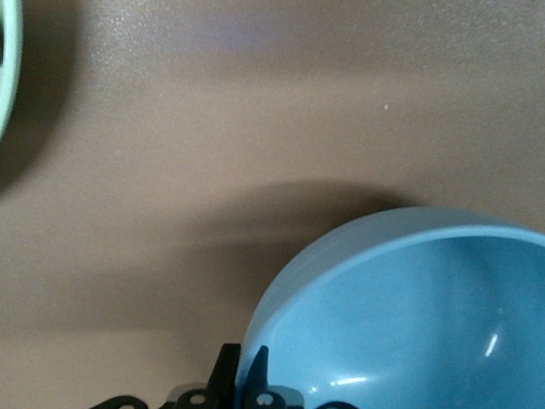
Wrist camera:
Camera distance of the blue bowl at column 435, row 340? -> about 6.8 in
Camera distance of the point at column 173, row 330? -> about 7.6 in
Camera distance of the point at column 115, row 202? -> about 6.6 in
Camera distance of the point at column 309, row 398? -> about 6.8 in
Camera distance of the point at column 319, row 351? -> about 6.9 in
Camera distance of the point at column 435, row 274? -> about 6.5 in
